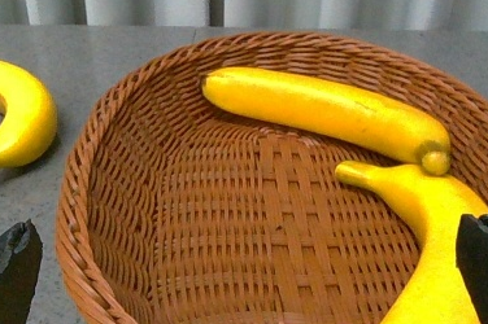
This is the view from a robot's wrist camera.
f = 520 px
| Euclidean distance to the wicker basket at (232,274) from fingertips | 18.9cm |
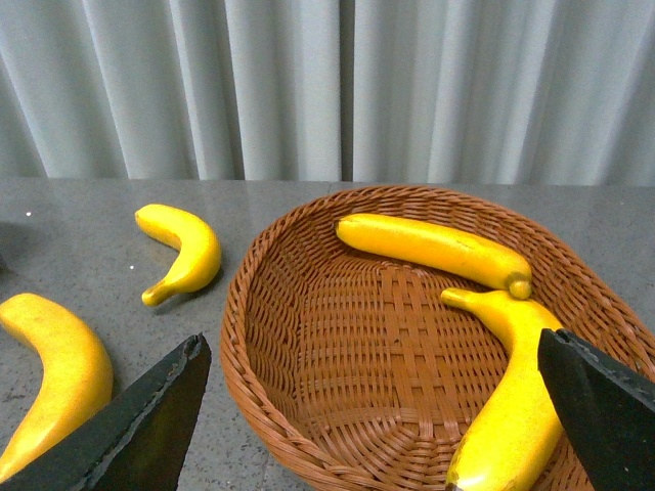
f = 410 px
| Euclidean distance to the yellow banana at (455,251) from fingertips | 27.1cm |
